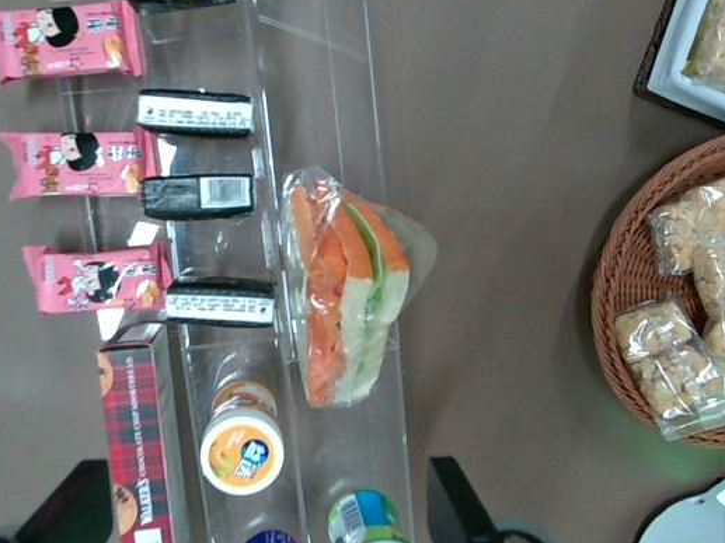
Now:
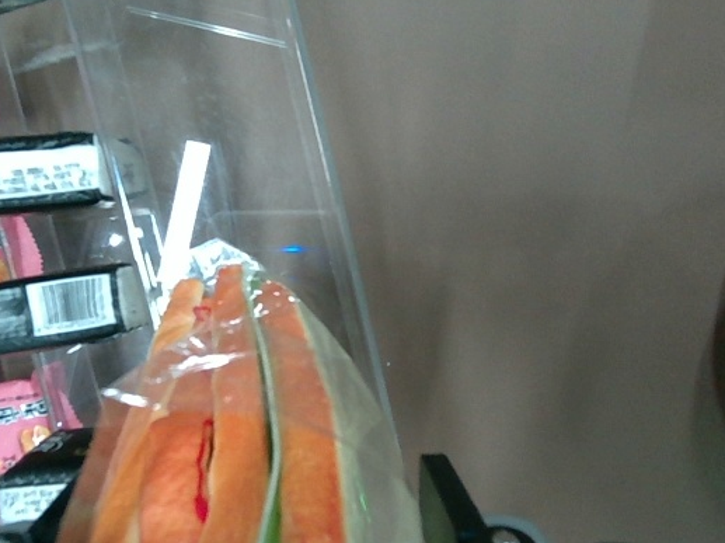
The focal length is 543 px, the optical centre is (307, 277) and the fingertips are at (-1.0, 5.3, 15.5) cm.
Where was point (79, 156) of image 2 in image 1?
[242, 108]
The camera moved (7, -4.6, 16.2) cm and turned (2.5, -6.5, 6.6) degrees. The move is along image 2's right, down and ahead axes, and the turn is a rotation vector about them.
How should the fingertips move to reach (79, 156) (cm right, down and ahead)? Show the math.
Same point in image 1: (242, 108)
Lens distortion: small
Without the rotation = (242, 108) rotated by (-2.5, 6.5, -6.6) degrees = (287, 140)
Shift in x = 287 − 79 = 208 px
Pixels from centre = 287 − 307 = -20 px
Depth = (focal length × move right − pixels from centre × move ahead) / shift = (543 × 7 − (-20) × 16.2) / 208 = (3801 − (-324)) / 208 = 4125 / 208 = 19.8 cm
Right of the camera = (x − centre x) × depth / focal length = (79 − 307) × 19.8 / 543 = -8.3 cm
Down from the camera = (y − centre y) × depth / focal length = (156 − 277) × 19.8 / 543 = -4.4 cm
Offset = (right, down, depth) − fingertips = (-8.3, -4.4, 19.8) − (-1.0, 5.3, 15.5) = (-7.3, -9.7, 4.3) cm
Is that point where the fingertips would close? no
